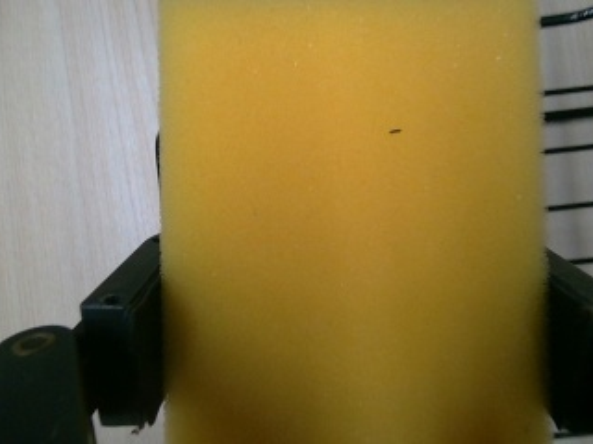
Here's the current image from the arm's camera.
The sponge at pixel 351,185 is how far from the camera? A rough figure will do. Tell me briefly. Relative to the camera, the sponge at pixel 351,185 sits at a depth of 6 centimeters.
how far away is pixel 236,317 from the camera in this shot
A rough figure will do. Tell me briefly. Looking through the camera, pixel 236,317 is about 6 centimeters away.
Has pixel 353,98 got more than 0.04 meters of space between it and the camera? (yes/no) Yes.
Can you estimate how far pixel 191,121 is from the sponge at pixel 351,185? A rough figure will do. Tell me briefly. The straight-line distance between the sponge at pixel 351,185 and pixel 191,121 is 3 centimeters.
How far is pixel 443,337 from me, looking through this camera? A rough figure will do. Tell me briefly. The distance between the lens and pixel 443,337 is 6 centimeters.
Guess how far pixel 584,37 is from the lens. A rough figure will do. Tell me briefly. In camera coordinates, pixel 584,37 has a depth of 16 centimeters.
